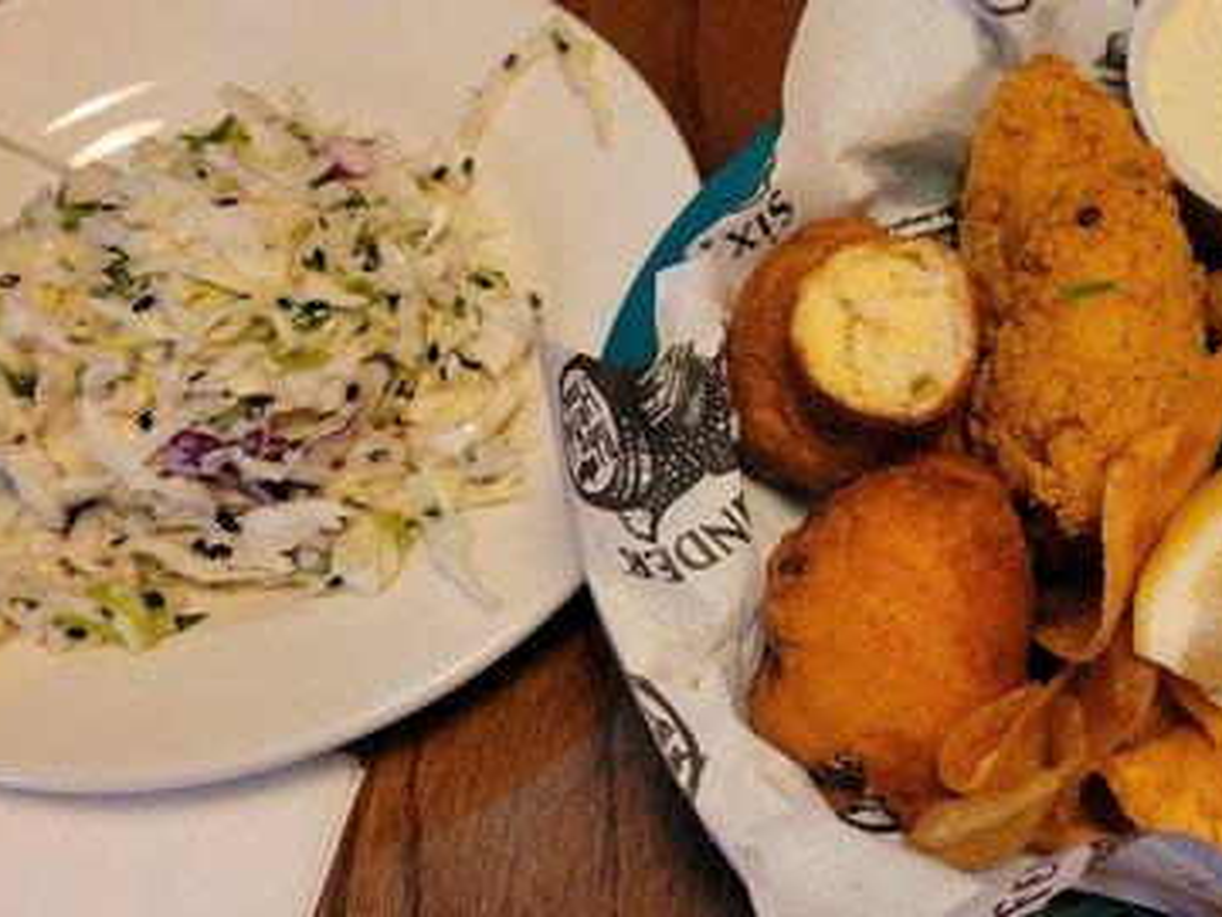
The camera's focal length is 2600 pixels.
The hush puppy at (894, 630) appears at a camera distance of 440 millimeters.
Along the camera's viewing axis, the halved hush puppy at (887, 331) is 459 millimeters out.
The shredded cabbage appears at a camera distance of 531 millimeters.
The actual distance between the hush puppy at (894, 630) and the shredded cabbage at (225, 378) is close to 169 millimeters.
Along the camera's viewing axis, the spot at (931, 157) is 506 millimeters out.
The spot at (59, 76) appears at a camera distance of 573 millimeters.
